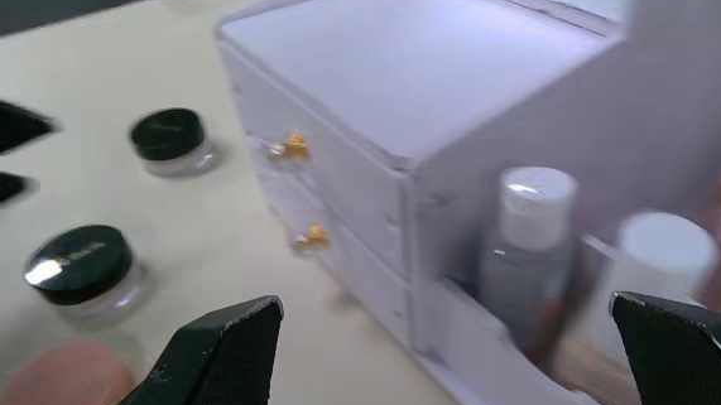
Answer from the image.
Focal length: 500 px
Operator: What horizontal direction, left or right, takes the white-capped bottle near <528, 251> to the round pink compact near <77, 380> in this picture?
Robot: Left
Operator: Moving the black-lidded jar near <85, 270> horizontally to reach the white-capped bottle near <528, 251>: right or left?
Robot: Right
Operator: When the black-lidded jar near <85, 270> is moved over to the white-capped bottle near <528, 251>, does it end up farther from the camera or closer to it?
Robot: Closer
Operator: To place the round pink compact near <77, 380> at the black-lidded jar near <85, 270>, would a person move it down or up in the picture?
Robot: Up
Operator: Is the black-lidded jar near <85, 270> less broad than 0.02 m? Yes or no?
Robot: No
Operator: Which way does the white-capped bottle near <528, 251> have to go in the picture to reach the round pink compact near <77, 380>? Up or down?
Robot: Down
